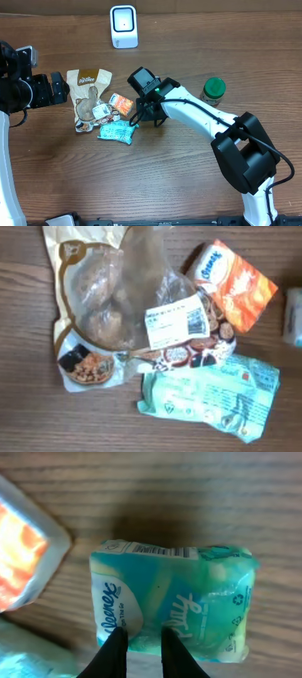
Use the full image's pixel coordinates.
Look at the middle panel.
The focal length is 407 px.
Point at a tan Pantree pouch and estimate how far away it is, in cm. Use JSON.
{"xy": [122, 239], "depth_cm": 31.2}
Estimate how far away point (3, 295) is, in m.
0.329
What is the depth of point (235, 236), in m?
0.382
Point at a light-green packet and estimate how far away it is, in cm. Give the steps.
Pixel: (210, 394)
Opposite edges: (153, 373), (271, 406)
Apparent size = sqrt((271 - 153)**2 + (406 - 373)**2) = 123 px
Actual size ~ 10.6 cm
Depth = focal length * actual size / apparent size = 407 * 10.6 / 123 = 35.1 cm
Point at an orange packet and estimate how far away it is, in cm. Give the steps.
Pixel: (235, 285)
Opposite edges: (196, 258), (261, 312)
Apparent size = sqrt((261 - 196)**2 + (312 - 258)**2) = 85 px
Actual size ~ 7.7 cm
Depth = focal length * actual size / apparent size = 407 * 7.7 / 85 = 36.9 cm
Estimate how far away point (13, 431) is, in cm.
33.1
